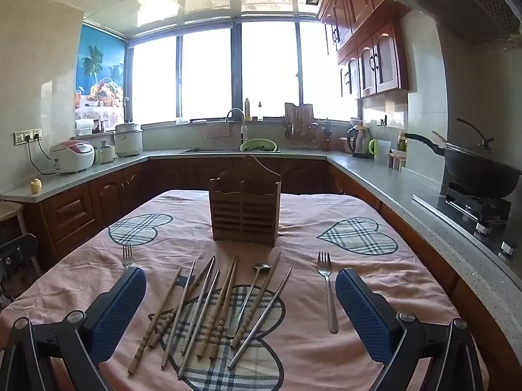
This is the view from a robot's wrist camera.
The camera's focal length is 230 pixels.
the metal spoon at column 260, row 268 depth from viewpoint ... 38 cm
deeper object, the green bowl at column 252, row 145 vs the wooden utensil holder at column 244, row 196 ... the green bowl
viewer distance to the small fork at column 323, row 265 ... 38 cm
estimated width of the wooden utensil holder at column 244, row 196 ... 14 cm
